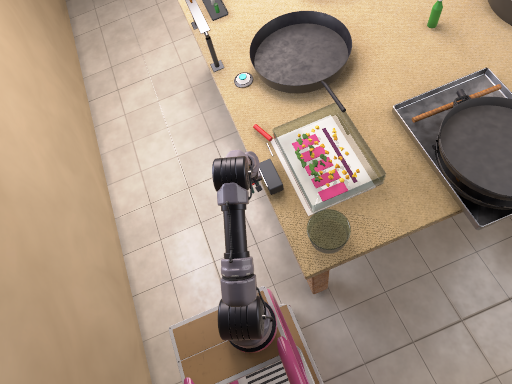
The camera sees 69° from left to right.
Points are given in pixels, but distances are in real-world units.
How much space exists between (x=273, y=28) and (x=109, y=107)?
1.691 m

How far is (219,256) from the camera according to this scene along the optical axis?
8.152 ft

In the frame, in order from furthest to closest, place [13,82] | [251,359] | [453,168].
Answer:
1. [13,82]
2. [453,168]
3. [251,359]

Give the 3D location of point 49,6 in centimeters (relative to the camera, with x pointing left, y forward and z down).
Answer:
(182.3, 331.7, -163.8)

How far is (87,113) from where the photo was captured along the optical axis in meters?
3.117

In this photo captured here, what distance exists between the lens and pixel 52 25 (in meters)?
3.176

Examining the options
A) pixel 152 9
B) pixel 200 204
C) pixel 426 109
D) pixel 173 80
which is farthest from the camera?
pixel 152 9

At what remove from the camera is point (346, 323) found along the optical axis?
2192 mm

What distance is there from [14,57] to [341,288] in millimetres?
2384

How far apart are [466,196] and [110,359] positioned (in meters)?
1.830

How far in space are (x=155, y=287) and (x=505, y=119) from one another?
215.5 cm

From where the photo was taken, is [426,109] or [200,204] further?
[200,204]

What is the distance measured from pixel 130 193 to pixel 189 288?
0.880m

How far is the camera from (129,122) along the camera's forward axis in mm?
3102

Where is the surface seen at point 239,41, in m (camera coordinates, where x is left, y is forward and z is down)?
(0.099, 2.263, -0.906)

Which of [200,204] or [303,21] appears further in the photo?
[200,204]

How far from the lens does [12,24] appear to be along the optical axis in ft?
7.818

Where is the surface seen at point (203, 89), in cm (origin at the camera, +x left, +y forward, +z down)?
(43.8, 313.7, -85.6)

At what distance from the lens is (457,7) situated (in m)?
2.121

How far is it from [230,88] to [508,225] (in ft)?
6.131

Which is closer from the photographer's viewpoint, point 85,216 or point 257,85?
point 257,85

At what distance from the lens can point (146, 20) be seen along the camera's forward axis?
362.7cm

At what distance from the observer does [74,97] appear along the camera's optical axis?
296.4cm
